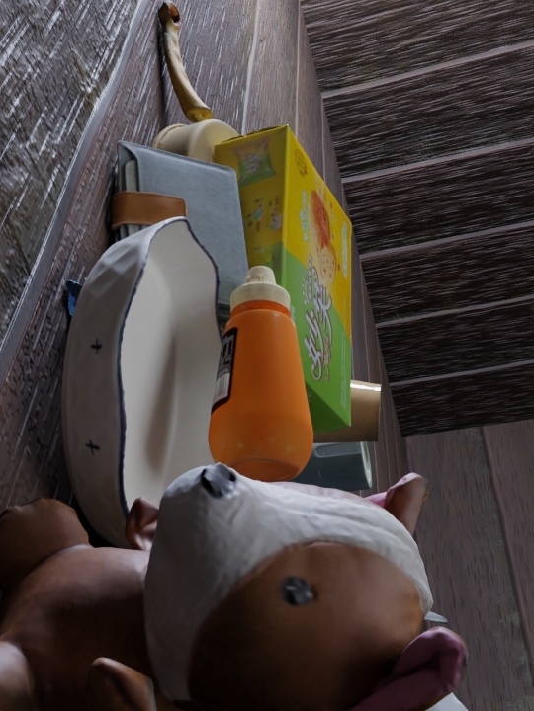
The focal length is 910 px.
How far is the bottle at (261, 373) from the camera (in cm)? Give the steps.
Edge pixels: (272, 269), (240, 473)
Actual span ≈ 13.5 cm
Apparent span = √((272 − 240)² + (473 − 269)²) = 206 px
Distance = focal length × actual span / apparent span = 910 × 13.5 / 206 = 59.6 cm
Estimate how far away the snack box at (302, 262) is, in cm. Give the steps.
Edge pixels: (251, 133), (349, 426)
Actual span ≈ 25.6 cm
Apparent span = √((349 − 251)² + (426 − 133)²) = 309 px
Distance = focal length × actual span / apparent span = 910 × 25.6 / 309 = 75.4 cm
